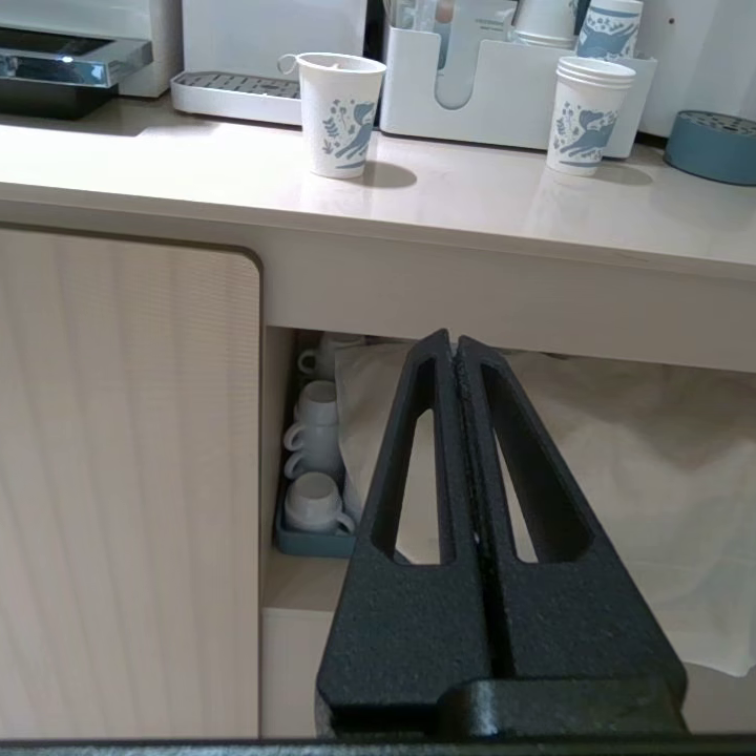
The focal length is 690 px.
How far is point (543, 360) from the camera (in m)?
0.907
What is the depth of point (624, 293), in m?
0.572
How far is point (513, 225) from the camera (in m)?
0.559
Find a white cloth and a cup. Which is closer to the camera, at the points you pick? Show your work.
White cloth: at (717, 458), depth ~ 83.0 cm
Cup: at (339, 77), depth ~ 54.4 cm
Compare the depths: 54.4 < 83.0
Answer: cup
